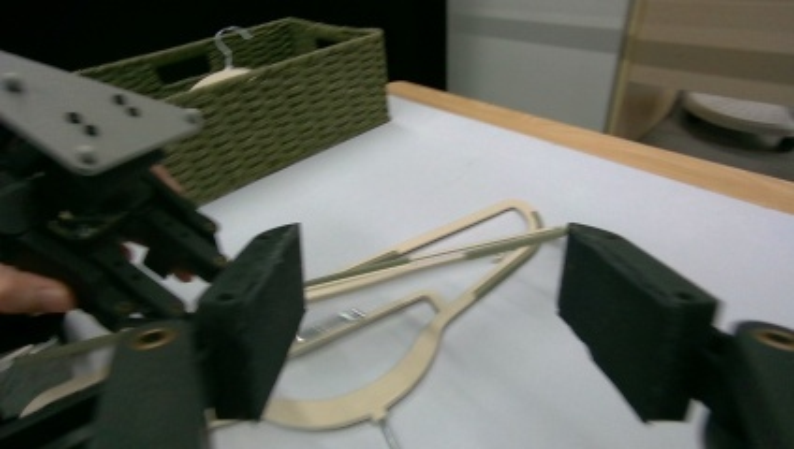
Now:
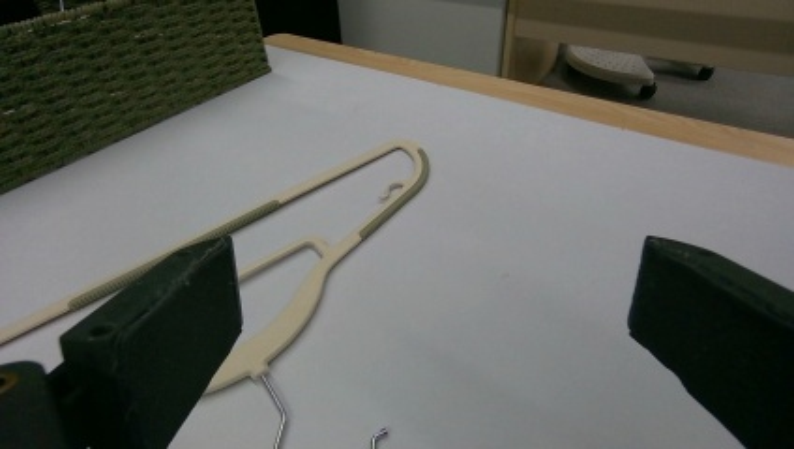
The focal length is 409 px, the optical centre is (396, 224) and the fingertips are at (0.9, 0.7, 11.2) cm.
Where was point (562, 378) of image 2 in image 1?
out of view
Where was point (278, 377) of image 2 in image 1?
[395, 424]
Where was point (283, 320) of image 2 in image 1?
[402, 370]
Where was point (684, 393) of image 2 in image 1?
out of view
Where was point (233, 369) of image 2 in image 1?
[357, 410]
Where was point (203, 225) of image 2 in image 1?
[330, 267]
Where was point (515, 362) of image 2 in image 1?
out of view
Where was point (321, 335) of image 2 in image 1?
[433, 390]
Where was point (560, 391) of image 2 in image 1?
out of view
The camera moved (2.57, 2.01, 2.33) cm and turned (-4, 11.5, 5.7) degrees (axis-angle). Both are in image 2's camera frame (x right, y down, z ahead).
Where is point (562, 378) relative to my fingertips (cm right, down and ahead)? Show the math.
In image 1: out of view, so can't triangulate
Depth ≈ 20.4 cm
Right of the camera ≈ 8.4 cm
Down from the camera ≈ 7.8 cm
Offset = (right, down, depth) − fingertips = (8.4, 7.8, 20.4) − (0.9, 0.7, 11.2) = (7.5, 7.1, 9.2) cm
Between the fingers? no
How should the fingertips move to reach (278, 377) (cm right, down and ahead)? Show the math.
In image 1: (395, 424)
Lens distortion: small
Without the rotation = (395, 424) rotated by (4, -11.5, -5.7) degrees = (332, 396)
Disparity in x = 332 − 278 = 54 px
Pixels from centre = 332 − 396 = -64 px
Depth = (focal length × move right − pixels from centre × move ahead) / disparity = (409 × 2.57 − (-64) × 2.33) / 54 = (1051.13 − (-149.12)) / 54 = 1200.25 / 54 = 22.2 cm
Right of the camera = (x − centre x) × depth / focal length = (278 − 396) × 22.2 / 409 = -6.4 cm
Down from the camera = (y − centre y) × depth / focal length = (377 − 224) × 22.2 / 409 = 8.3 cm
Offset = (right, down, depth) − fingertips = (-6.4, 8.3, 22.2) − (0.9, 0.7, 11.2) = (-7.3, 7.6, 11.0) cm
Between the fingers? no
